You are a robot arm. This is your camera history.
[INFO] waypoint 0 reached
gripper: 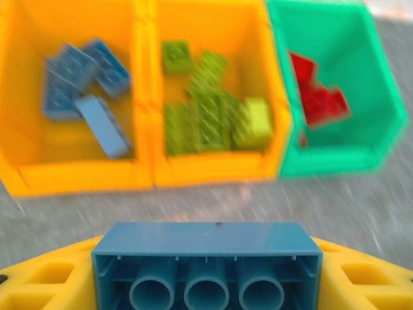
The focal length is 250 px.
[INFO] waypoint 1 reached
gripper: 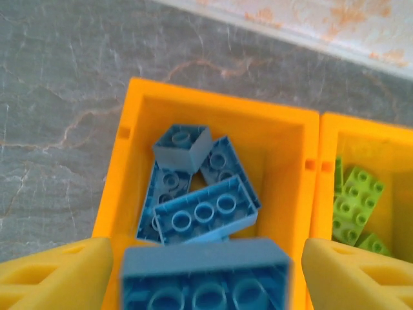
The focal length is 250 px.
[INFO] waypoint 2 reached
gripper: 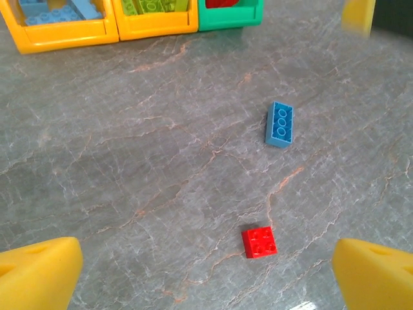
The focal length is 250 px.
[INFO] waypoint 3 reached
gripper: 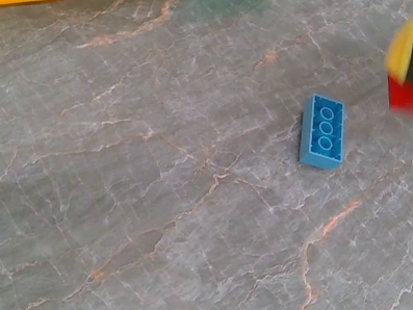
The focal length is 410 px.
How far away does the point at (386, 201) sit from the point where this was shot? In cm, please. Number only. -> 38.0
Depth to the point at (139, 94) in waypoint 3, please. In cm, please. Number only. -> 36.1
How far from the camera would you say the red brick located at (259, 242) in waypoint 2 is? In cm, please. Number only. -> 29.6
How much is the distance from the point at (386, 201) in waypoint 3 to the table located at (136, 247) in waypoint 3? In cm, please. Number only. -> 23.6
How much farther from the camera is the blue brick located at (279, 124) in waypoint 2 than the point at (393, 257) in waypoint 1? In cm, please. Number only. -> 14.8
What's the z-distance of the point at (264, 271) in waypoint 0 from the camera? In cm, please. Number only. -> 7.3
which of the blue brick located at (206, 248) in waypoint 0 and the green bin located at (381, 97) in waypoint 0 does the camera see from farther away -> green bin
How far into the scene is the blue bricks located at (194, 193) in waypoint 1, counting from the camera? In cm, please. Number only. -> 16.9
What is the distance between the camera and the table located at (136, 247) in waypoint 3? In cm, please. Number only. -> 30.0
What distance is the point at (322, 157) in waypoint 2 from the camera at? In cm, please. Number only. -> 39.0
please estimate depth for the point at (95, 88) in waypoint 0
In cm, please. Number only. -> 27.6
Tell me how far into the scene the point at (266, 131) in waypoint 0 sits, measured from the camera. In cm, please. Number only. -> 22.8
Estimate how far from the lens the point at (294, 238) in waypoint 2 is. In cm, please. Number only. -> 32.7
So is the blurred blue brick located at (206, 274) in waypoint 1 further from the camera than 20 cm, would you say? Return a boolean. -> false
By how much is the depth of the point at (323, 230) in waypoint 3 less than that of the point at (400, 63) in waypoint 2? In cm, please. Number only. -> 19.2
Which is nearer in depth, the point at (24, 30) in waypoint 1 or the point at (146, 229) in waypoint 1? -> point at (146, 229) in waypoint 1
